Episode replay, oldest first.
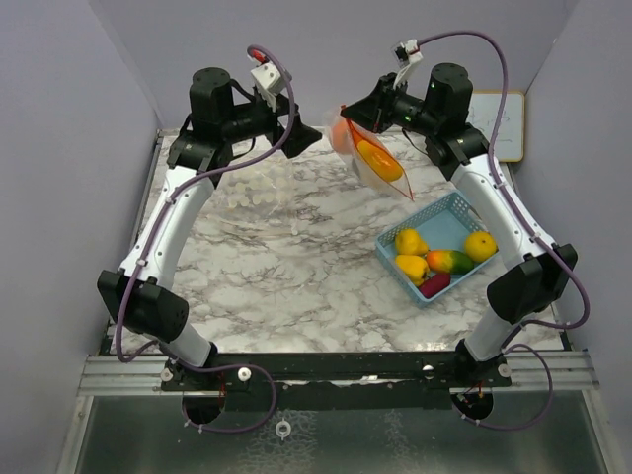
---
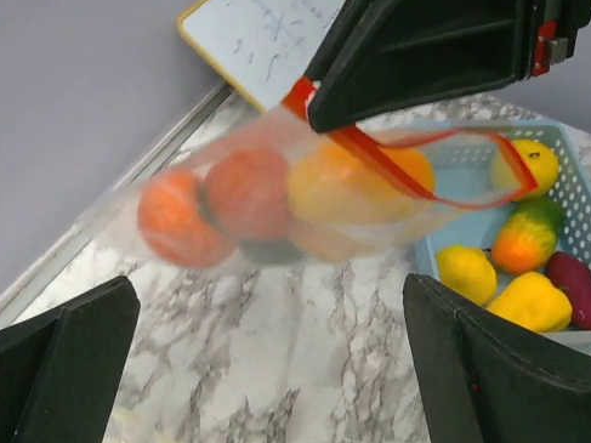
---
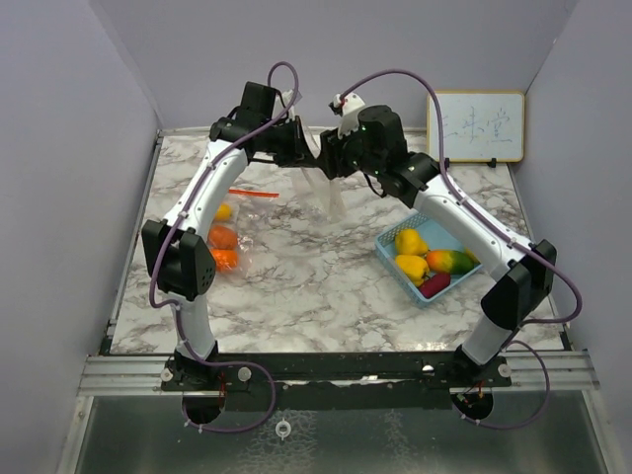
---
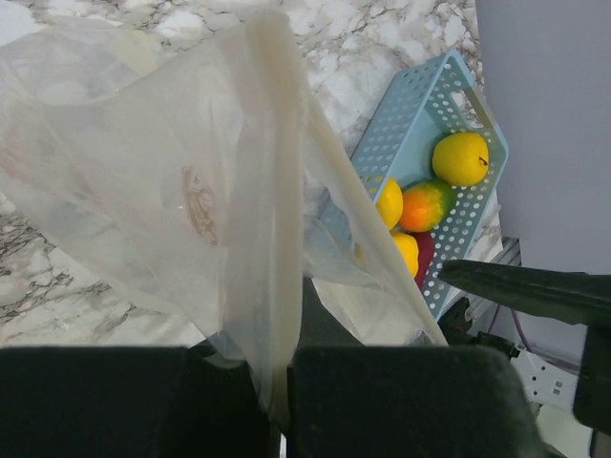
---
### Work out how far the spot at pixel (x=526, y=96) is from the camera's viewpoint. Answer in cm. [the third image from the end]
78.3 cm

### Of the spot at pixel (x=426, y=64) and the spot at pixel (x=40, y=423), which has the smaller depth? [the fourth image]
the spot at pixel (x=40, y=423)

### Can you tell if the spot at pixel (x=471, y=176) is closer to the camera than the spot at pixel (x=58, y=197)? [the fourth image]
no

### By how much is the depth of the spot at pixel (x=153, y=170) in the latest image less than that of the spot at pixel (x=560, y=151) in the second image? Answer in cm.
31.0 cm

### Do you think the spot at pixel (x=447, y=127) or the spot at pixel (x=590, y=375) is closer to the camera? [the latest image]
the spot at pixel (x=590, y=375)

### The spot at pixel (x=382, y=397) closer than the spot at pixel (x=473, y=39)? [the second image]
no

